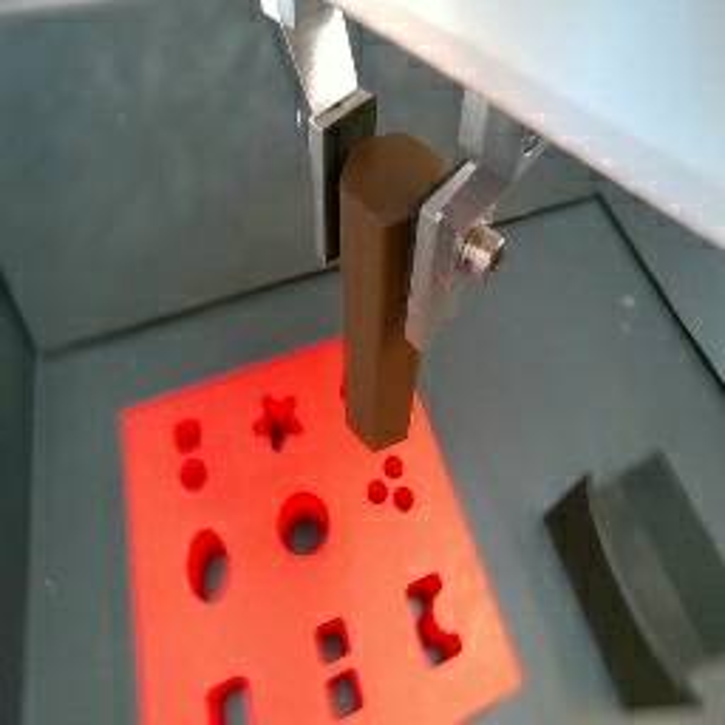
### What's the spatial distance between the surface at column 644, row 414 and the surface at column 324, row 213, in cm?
It comes to 42.1 cm.

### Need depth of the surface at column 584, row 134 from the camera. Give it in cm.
The surface at column 584, row 134 sits about 6.5 cm away.

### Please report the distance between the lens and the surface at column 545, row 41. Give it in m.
Roughly 0.063 m.

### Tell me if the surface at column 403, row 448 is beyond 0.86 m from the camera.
no

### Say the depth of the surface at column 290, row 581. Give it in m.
I'd say 0.302 m.

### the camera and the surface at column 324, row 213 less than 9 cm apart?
no

